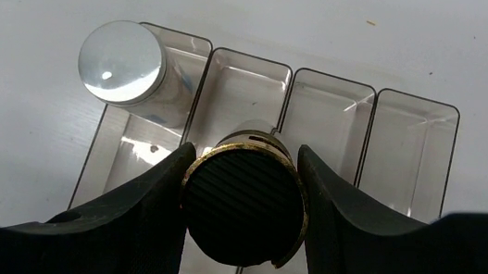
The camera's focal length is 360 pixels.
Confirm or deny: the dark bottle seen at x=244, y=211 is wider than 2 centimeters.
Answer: yes
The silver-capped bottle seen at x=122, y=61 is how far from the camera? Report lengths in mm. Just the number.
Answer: 241
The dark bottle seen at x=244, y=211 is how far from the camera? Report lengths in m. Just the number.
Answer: 0.110
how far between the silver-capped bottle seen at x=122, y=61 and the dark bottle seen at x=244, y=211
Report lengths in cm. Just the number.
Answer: 16.8
